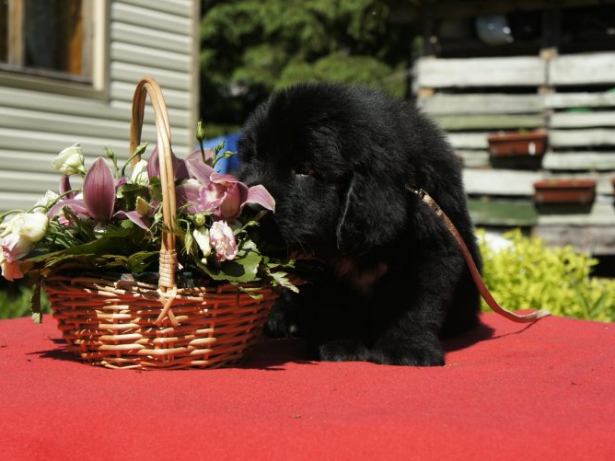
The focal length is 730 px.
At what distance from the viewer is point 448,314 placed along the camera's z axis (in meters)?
2.88

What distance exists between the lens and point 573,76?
24.9 ft

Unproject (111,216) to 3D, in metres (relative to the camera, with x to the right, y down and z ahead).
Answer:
(-0.59, -0.04, 2.20)

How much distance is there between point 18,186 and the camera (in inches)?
248

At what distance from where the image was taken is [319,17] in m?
16.1

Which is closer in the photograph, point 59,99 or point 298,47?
point 59,99

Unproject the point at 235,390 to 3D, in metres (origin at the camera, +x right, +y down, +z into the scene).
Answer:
(-0.19, 0.43, 1.95)

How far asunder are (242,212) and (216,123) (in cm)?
1561

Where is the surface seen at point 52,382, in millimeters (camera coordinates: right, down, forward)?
(-707, 420, 2012)

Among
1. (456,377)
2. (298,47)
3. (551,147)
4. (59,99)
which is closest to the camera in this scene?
(456,377)

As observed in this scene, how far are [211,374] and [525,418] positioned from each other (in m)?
0.92

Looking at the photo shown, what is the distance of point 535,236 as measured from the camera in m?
7.61

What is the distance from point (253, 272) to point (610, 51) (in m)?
7.13

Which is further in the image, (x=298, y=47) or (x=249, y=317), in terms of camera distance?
(x=298, y=47)

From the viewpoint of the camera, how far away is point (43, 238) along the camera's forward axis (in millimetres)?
2202

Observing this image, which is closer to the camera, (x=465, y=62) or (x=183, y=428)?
(x=183, y=428)

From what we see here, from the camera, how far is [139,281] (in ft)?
6.81

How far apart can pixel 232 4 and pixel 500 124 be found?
10.2m

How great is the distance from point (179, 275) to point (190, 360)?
276 millimetres

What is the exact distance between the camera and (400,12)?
8781 millimetres

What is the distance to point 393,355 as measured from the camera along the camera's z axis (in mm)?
2385

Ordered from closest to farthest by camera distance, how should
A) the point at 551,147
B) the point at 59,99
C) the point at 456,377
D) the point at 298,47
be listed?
the point at 456,377
the point at 59,99
the point at 551,147
the point at 298,47

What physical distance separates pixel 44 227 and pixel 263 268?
65cm
